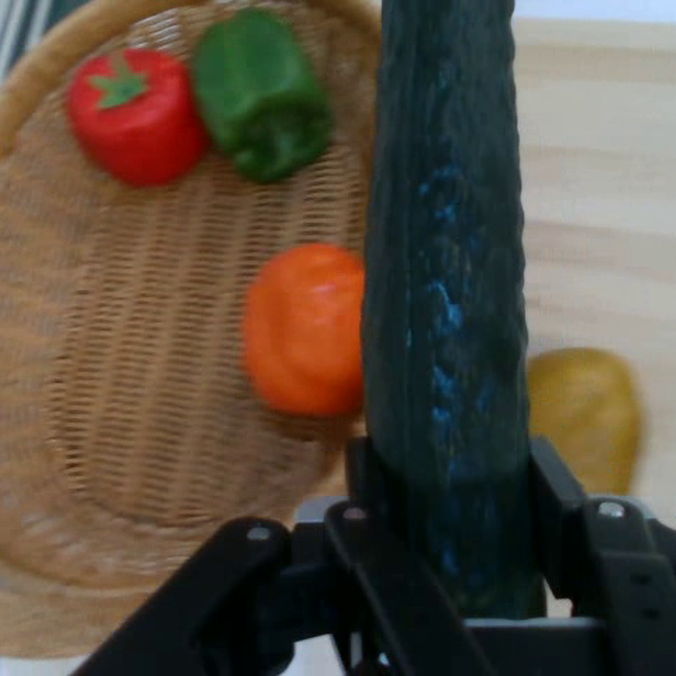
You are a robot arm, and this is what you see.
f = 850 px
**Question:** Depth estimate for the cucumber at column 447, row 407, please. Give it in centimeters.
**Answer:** 15.4 cm.

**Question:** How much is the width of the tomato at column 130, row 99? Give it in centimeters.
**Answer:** 7.0 cm.

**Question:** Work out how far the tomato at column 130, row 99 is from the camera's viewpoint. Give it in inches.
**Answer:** 18.6 in.

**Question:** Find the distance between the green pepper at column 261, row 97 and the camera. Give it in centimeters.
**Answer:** 45.0 cm.

